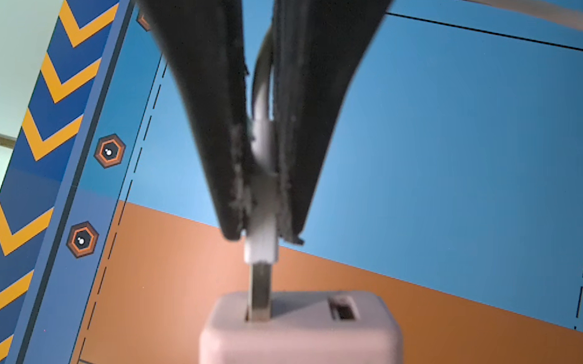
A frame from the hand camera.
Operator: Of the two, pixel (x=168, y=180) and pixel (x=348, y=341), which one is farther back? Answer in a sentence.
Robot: I'd go with pixel (x=168, y=180).
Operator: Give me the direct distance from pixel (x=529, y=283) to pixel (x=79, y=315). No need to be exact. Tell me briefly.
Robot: Estimated: 578 millimeters.
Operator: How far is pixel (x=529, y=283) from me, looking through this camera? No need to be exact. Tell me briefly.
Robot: Approximately 494 millimeters.
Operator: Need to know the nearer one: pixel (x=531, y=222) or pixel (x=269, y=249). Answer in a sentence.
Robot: The nearer one is pixel (x=269, y=249).
